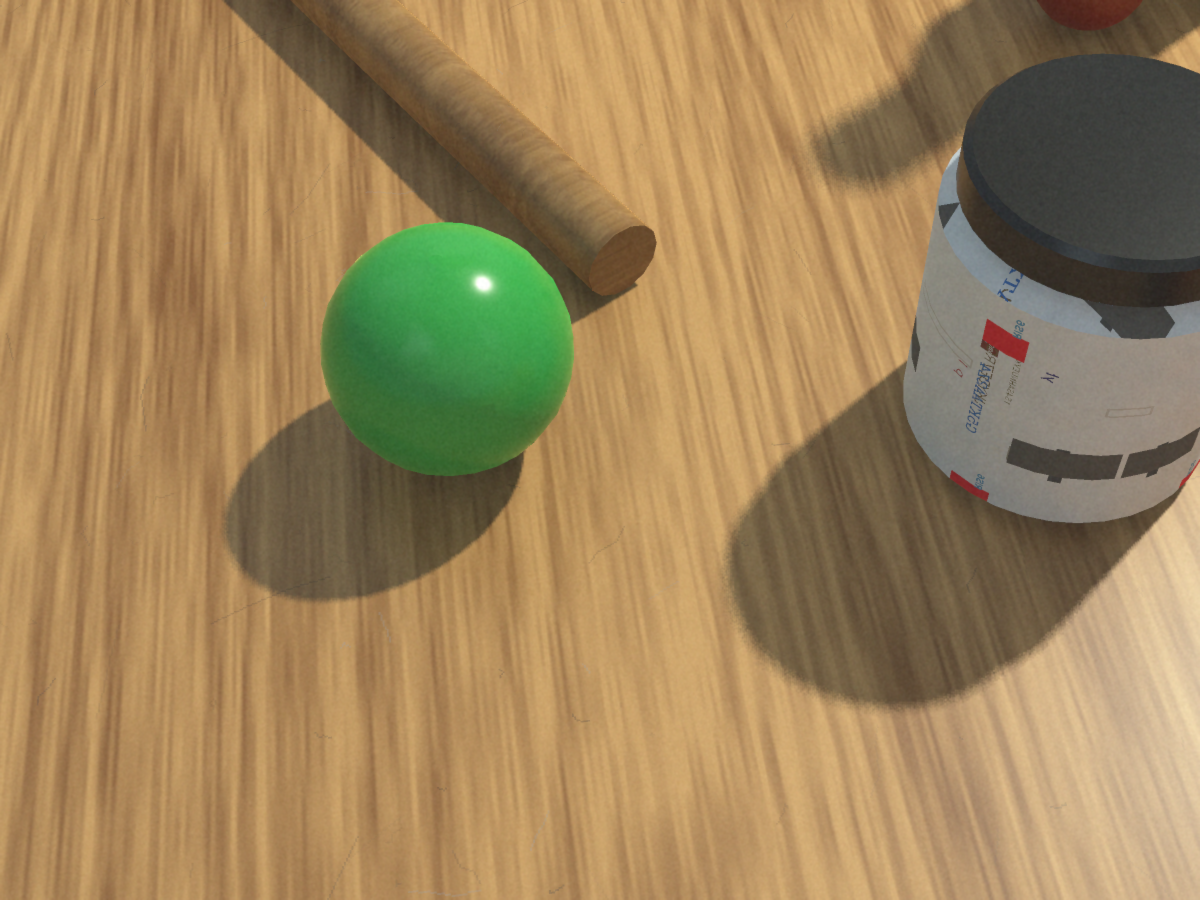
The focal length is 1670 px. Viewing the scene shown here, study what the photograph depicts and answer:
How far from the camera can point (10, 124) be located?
554mm

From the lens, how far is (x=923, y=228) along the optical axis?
51.5 cm

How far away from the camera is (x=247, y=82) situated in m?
0.565

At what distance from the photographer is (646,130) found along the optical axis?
54.6 centimetres

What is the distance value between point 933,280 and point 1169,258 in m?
0.065

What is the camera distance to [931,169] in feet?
1.744

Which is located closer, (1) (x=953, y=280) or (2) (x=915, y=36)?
(1) (x=953, y=280)

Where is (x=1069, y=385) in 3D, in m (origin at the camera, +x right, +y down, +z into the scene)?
(0.112, -0.015, 0.397)

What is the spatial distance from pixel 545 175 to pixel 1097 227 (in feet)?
0.587

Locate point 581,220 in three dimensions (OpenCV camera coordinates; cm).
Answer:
(-0.5, -6.7, 48.6)

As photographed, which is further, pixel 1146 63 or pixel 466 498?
pixel 466 498

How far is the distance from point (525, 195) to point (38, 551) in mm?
172

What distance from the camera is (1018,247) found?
15.00 inches

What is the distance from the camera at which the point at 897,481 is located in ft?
1.489

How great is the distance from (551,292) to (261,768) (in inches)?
5.47

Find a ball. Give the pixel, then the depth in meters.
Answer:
(447, 349), 0.409 meters

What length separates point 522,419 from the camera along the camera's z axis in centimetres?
42.4

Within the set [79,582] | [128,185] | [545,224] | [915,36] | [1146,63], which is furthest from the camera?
[915,36]
